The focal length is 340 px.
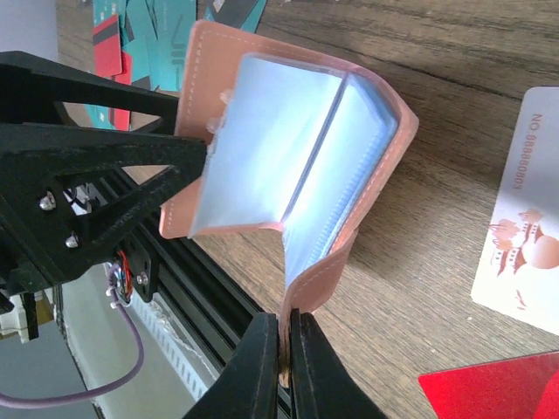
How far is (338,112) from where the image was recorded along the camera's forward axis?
13.6 centimetres

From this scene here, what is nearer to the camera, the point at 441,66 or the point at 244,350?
the point at 244,350

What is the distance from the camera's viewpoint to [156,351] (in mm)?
406

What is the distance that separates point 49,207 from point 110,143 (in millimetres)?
33

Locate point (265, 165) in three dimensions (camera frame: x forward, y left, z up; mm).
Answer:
(161, 6, 21)

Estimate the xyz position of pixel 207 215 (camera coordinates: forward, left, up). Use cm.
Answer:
(17.8, 3.7, -0.3)

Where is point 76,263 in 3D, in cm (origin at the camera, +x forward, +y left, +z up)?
(13.8, 8.2, -2.2)

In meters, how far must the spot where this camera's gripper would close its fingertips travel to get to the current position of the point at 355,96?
0.085

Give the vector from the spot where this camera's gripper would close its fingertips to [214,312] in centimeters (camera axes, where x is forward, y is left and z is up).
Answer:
(20.1, 5.7, -5.6)

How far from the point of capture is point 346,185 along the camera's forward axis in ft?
0.400

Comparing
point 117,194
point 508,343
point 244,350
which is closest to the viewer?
point 244,350

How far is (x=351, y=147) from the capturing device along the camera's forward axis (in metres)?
0.122

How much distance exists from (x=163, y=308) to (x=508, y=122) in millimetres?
347

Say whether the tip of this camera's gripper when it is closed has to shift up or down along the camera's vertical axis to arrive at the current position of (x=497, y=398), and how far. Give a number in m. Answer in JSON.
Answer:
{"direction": "down", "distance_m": 0.046}

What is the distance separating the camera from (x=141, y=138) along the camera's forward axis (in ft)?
0.428

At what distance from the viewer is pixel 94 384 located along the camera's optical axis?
68.9 centimetres

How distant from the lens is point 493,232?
134 mm

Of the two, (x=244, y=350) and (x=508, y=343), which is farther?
(x=508, y=343)

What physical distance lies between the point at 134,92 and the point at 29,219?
74 millimetres

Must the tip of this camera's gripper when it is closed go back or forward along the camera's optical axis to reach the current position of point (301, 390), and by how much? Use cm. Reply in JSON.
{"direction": "back", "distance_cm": 3.7}

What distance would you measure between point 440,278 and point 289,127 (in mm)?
96

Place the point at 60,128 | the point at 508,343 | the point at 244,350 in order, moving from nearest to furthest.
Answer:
the point at 244,350, the point at 60,128, the point at 508,343

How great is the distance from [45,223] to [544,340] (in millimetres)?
192

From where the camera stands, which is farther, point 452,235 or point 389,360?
point 389,360

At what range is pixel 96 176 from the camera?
0.187 metres

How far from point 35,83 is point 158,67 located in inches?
6.46

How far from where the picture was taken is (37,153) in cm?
10.7
